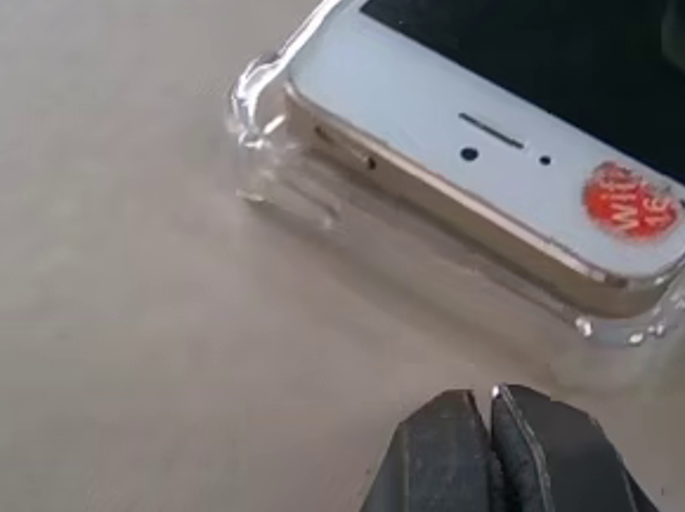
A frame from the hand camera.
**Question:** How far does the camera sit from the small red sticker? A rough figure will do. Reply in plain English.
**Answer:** From the viewpoint of this photo, the small red sticker is 4 inches away.

